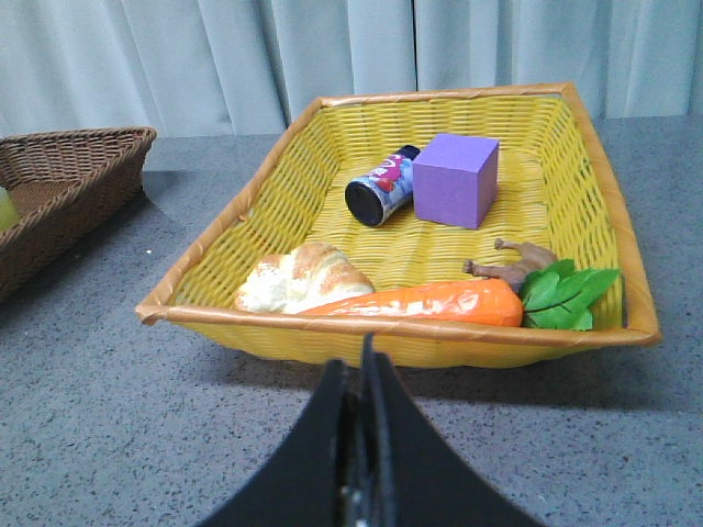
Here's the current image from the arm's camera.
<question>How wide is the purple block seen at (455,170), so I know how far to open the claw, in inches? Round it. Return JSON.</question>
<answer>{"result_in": 3}</answer>
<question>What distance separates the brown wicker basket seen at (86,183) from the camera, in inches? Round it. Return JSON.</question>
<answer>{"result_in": 20}</answer>
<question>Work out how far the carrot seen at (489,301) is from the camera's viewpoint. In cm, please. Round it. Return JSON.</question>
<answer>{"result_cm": 30}</answer>
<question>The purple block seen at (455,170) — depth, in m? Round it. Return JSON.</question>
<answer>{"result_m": 0.45}</answer>
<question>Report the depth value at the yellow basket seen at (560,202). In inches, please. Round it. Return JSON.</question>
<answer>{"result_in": 18}</answer>
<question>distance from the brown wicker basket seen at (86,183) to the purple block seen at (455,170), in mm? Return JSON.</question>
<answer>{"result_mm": 346}</answer>
